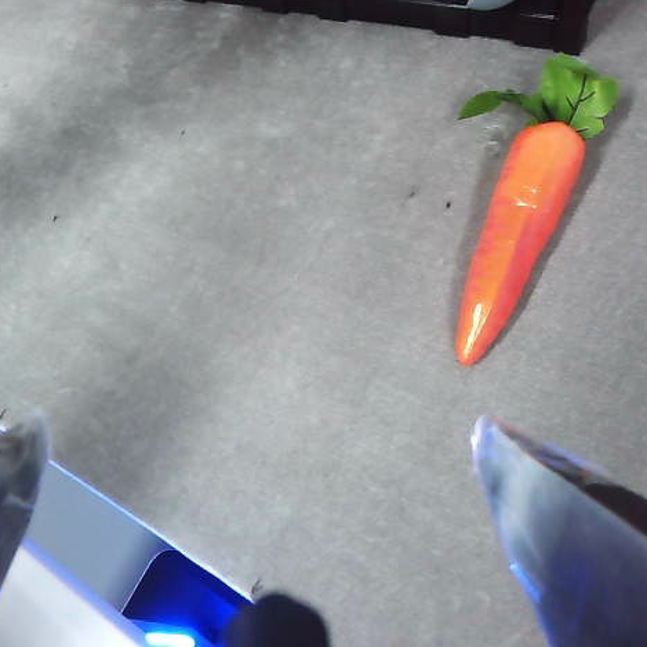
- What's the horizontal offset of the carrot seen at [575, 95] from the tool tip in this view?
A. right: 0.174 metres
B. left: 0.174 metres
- A
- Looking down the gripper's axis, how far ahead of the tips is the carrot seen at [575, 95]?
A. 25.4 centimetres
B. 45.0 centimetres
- A
